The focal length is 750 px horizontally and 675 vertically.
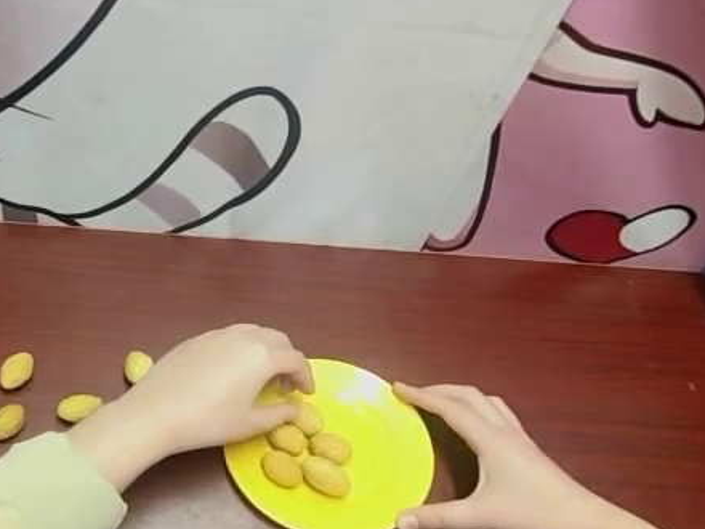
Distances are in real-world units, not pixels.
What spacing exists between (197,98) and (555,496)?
0.374 meters

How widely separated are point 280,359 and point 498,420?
0.555 ft

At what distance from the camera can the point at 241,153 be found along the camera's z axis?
1.912 ft

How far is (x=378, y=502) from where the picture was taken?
0.512 meters

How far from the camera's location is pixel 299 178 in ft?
2.008

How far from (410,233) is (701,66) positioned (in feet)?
0.775

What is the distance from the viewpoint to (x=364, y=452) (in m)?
0.529

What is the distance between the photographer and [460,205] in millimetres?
658

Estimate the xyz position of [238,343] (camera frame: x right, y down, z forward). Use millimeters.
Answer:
(-71, 54, 460)

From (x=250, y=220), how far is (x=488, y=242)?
0.211 metres

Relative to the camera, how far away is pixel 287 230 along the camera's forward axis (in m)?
0.667

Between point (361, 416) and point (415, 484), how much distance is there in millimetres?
62

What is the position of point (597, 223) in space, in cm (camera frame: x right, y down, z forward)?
(20.1, -3.6, 70.8)

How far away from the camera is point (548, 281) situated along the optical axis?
29.03 inches

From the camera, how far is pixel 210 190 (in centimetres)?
60.9

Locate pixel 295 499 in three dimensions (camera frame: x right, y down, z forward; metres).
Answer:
(-0.038, 0.176, 0.499)

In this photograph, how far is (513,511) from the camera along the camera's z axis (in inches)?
19.30
